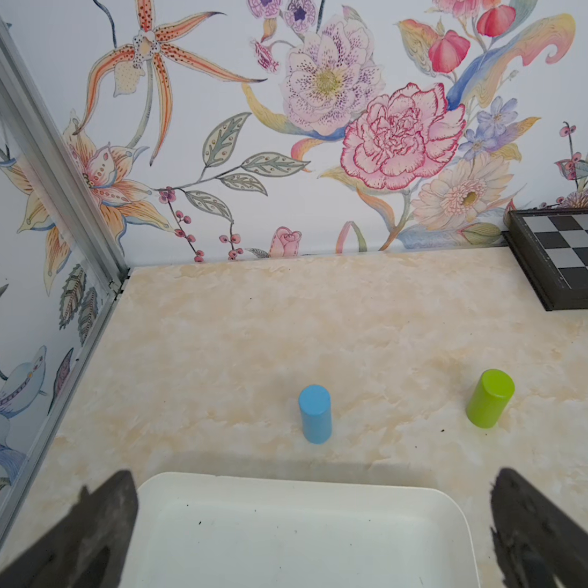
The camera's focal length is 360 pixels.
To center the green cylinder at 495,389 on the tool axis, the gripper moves 16.3 cm right and 14.0 cm down.
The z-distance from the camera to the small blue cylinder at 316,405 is 32.9 cm.
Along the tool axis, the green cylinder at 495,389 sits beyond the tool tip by 19.3 cm.
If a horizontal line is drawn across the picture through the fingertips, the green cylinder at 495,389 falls above it.
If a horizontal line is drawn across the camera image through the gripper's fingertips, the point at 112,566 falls below it.
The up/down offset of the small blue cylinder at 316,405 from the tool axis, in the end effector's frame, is 15.1 cm down.
